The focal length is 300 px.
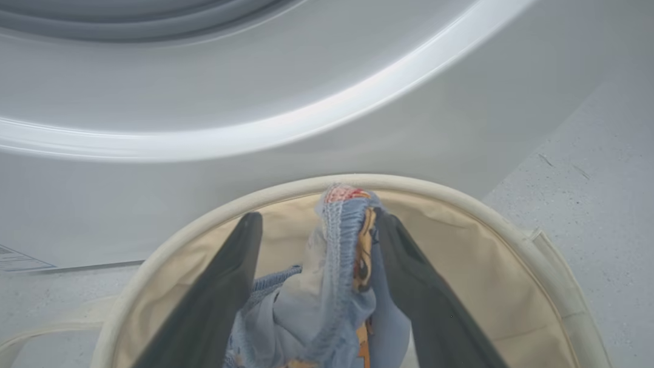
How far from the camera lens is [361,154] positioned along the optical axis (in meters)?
0.219

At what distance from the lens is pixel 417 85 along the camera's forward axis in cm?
18.0

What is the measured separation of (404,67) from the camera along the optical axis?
0.595 feet

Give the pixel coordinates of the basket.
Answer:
[508,220]

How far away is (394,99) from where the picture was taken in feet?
0.611

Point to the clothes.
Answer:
[332, 293]

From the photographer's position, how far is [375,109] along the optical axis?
0.188 meters

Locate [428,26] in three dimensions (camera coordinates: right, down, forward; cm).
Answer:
(5.6, -8.7, 16.4)

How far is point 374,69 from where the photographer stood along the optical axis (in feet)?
0.608

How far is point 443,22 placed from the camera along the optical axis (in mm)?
162

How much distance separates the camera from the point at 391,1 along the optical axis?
0.499ft
